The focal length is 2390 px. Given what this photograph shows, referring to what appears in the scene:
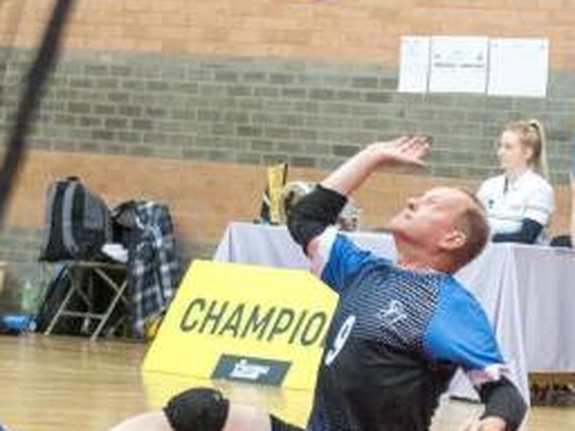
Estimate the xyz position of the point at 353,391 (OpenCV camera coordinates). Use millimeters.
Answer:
(205, 545, 7364)

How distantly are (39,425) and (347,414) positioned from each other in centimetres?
333

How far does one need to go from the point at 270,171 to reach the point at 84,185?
237 cm

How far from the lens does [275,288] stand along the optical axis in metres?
14.3

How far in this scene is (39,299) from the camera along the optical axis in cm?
1889

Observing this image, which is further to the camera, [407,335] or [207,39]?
[207,39]

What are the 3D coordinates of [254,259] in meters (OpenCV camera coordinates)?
(-0.21, 0.28, 15.04)

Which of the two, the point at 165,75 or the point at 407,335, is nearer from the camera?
the point at 407,335

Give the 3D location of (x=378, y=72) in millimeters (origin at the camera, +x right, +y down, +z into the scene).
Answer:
(679, -1065, 17824)

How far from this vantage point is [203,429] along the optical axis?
284 inches

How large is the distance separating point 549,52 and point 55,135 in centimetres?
455

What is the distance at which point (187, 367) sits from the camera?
48.1ft

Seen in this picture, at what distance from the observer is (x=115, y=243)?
18457 mm

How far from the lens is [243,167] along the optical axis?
1840 centimetres

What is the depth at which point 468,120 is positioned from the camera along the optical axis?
1725 cm

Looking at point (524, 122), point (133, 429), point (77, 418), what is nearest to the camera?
point (133, 429)

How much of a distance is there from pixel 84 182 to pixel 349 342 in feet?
39.4

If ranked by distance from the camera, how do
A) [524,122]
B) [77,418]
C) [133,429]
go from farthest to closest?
[524,122], [77,418], [133,429]

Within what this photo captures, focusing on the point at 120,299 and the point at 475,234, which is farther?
the point at 120,299

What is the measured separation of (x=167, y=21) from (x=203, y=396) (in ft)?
39.0

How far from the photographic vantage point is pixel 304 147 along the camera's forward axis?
59.4ft

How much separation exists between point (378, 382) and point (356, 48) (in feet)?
35.1

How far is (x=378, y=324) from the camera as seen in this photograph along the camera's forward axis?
739 centimetres
